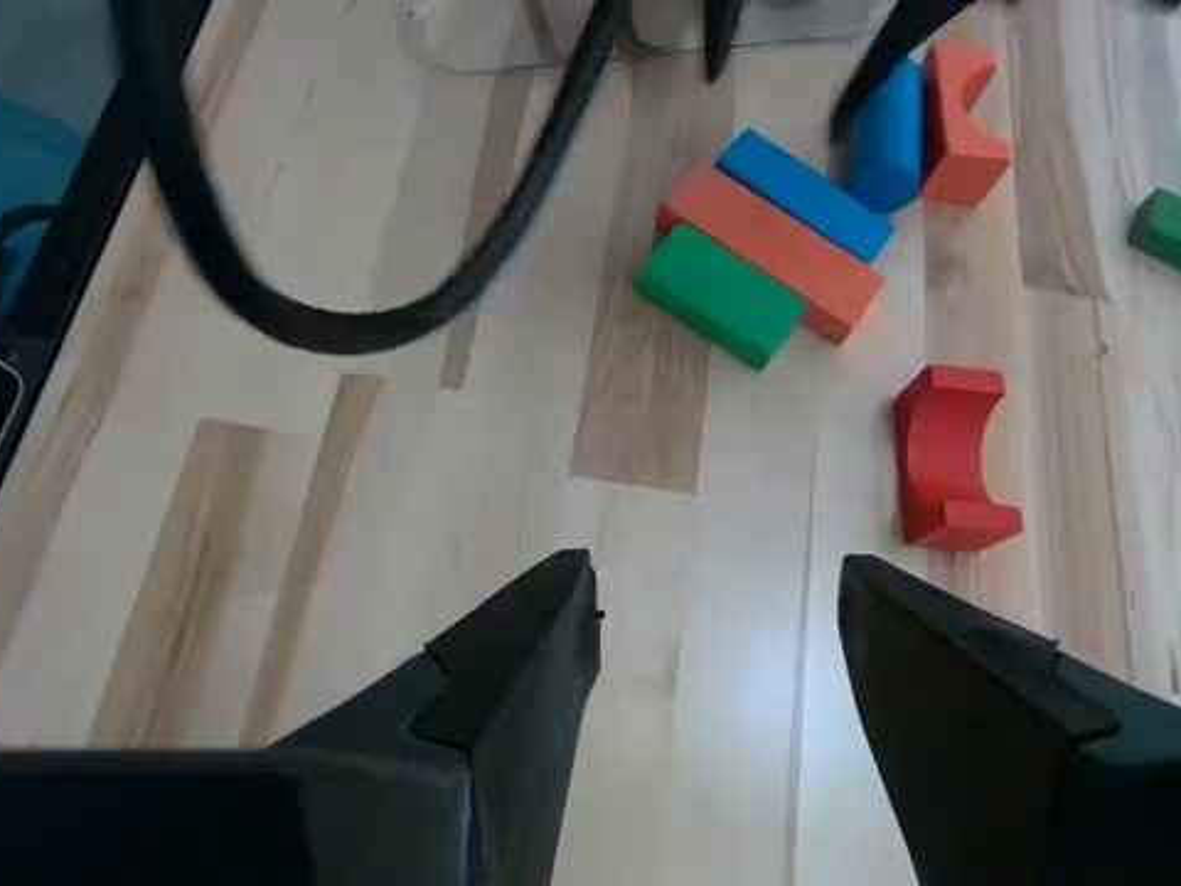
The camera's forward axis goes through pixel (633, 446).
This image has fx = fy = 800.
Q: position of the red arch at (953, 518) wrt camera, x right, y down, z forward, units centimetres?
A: (10.2, 2.4, 26.5)
